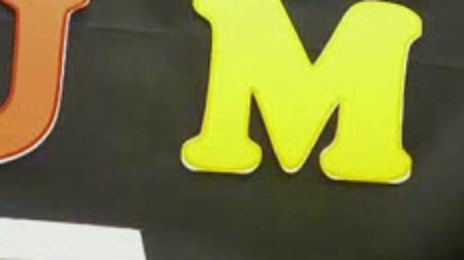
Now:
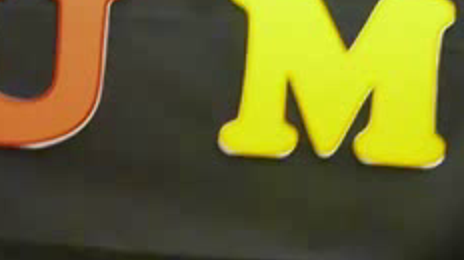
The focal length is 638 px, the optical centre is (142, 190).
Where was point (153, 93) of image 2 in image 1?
[112, 107]
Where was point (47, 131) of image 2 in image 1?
[2, 147]
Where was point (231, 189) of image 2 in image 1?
[193, 207]
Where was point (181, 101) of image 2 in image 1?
[141, 115]
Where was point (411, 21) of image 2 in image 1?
[377, 33]
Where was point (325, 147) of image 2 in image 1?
[290, 163]
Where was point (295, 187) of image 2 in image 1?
[259, 204]
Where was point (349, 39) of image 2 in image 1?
[314, 52]
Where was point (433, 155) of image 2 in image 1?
[400, 170]
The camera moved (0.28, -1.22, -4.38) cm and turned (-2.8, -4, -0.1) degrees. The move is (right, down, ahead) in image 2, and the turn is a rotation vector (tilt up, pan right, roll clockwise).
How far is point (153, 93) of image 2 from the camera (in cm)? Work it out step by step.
Same point in image 1: (112, 107)
Lens distortion: too large to triangulate
Depth by eye ≈ 89.0 cm
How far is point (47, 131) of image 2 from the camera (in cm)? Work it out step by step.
Same point in image 1: (2, 147)
Lens distortion: too large to triangulate
Depth by eye ≈ 89.9 cm
